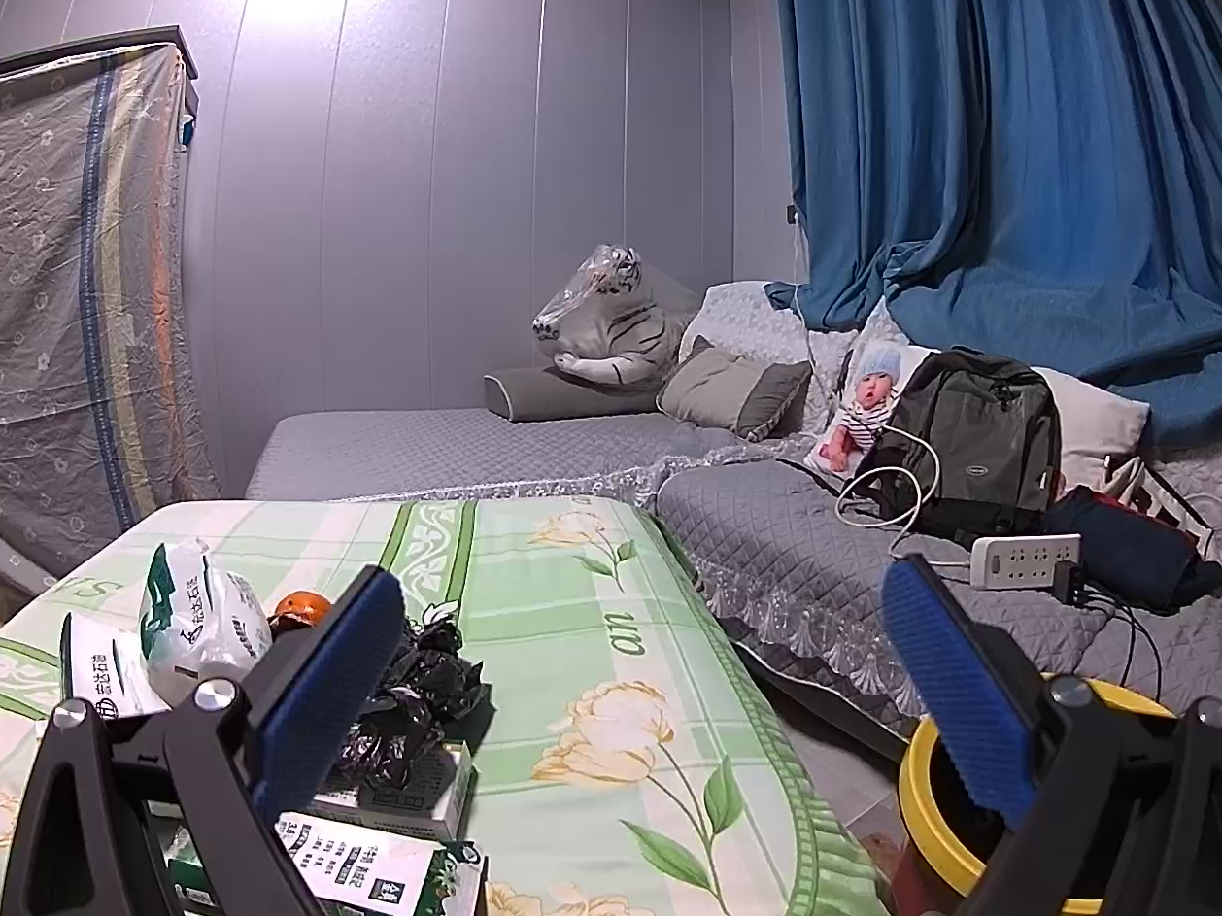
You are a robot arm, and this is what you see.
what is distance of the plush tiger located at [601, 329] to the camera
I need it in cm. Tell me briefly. Close to 216.0 centimeters.
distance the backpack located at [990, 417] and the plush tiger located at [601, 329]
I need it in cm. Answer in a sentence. The distance is about 141.9 centimeters.
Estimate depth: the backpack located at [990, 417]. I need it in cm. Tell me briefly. Around 106.3 centimeters.
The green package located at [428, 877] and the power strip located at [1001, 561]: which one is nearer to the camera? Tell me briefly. The green package, I think.
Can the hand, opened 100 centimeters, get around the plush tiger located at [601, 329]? Yes
